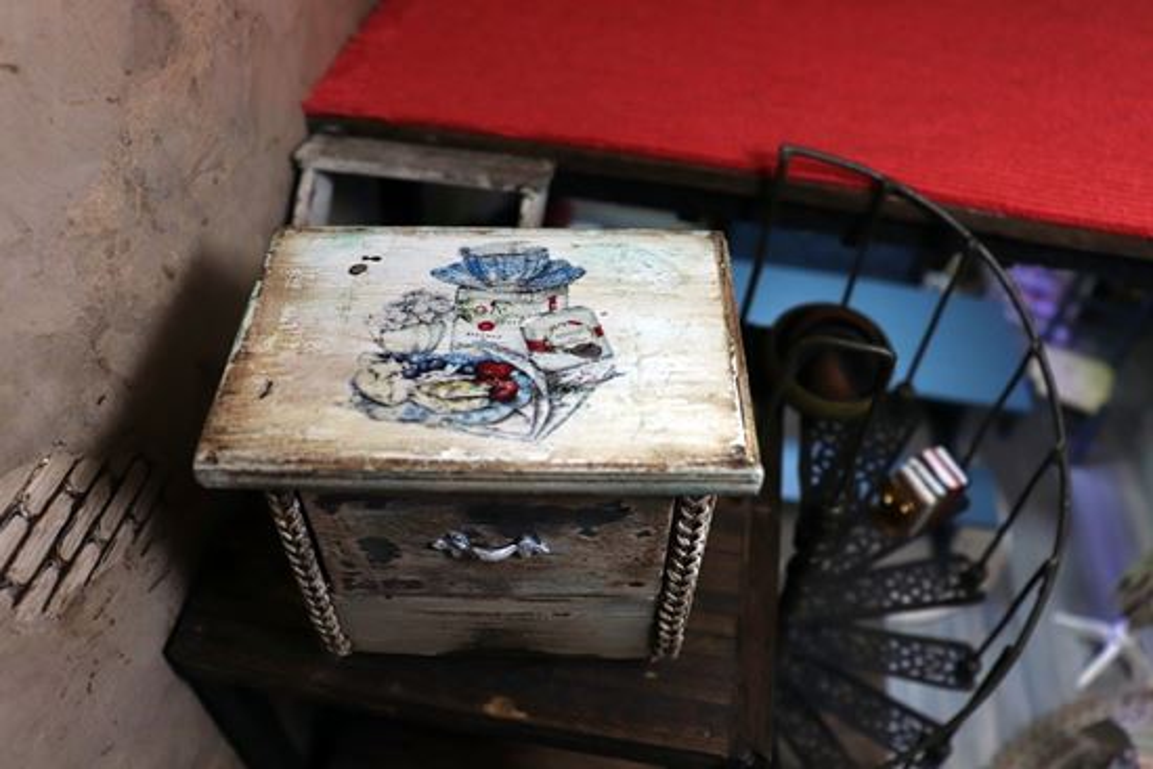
the miniature dollhouse furniture at (489, 434) breadth: 8.1 cm
the rope corner wrapping at (307, 570) breadth: 0.4 cm
the wooden drawer front major axis length: 5.2 cm
